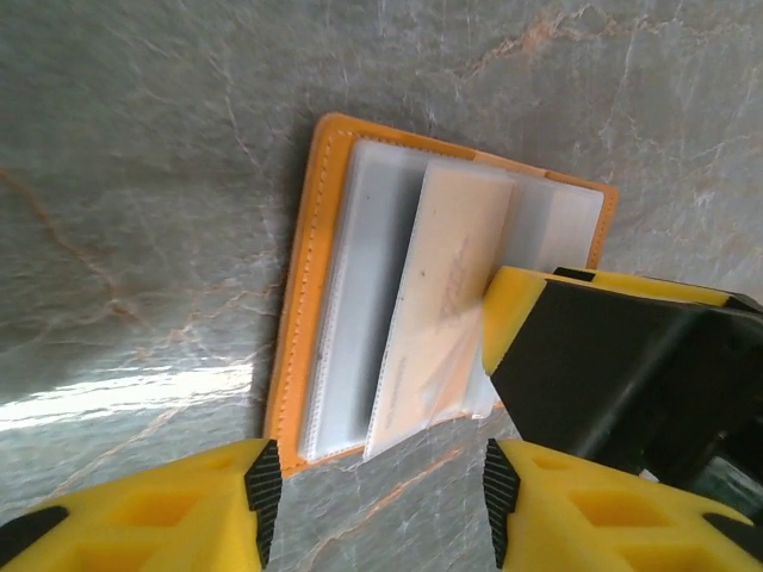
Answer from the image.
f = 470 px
(1) Gripper needs to go left or right to reach the card holder near column 298, row 309? Tell me briefly.
Solution: Left, that's it.
(2) What's the camera depth reading for the card holder near column 298, row 309? Tell me briefly.
Solution: Its depth is about 5 inches.
